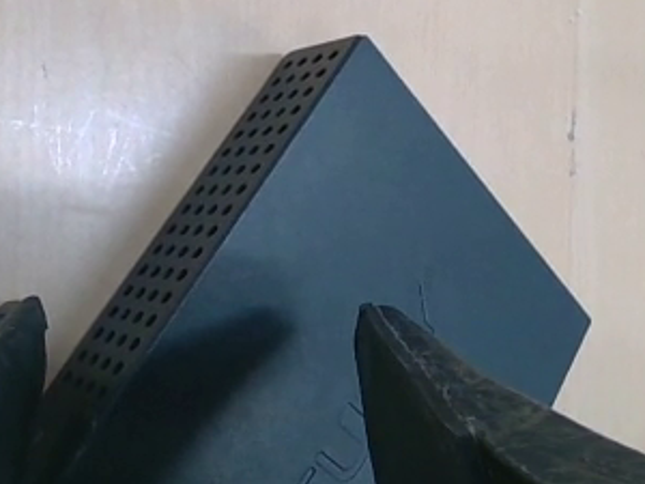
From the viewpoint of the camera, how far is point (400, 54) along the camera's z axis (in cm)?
20.5

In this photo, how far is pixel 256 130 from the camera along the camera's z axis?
0.540ft

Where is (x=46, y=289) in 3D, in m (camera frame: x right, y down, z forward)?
(-0.051, 0.009, 0.150)

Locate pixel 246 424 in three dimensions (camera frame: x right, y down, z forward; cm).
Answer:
(-1.3, 3.1, 14.5)

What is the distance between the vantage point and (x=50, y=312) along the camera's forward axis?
0.150 meters

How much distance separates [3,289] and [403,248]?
2.98 inches

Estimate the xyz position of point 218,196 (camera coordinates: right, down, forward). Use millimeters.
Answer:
(-19, -8, 155)

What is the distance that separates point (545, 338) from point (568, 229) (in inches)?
2.42

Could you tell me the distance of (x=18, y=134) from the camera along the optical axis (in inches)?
5.75

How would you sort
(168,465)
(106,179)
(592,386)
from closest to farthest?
(168,465) < (106,179) < (592,386)

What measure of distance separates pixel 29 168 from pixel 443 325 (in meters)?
0.087

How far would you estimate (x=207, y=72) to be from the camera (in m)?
0.171

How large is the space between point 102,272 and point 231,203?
2.9 cm

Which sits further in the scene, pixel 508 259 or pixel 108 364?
pixel 508 259

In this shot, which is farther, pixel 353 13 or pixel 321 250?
pixel 353 13

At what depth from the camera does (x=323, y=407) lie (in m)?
0.155

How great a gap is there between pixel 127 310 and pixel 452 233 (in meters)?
0.068

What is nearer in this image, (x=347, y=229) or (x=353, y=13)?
(x=347, y=229)

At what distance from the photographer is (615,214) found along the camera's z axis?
0.261 metres

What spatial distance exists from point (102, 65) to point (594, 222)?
0.519ft

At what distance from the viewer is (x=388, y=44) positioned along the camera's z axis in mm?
202

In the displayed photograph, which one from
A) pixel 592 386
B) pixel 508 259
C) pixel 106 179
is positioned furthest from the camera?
pixel 592 386

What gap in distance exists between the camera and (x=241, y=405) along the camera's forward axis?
5.68 inches
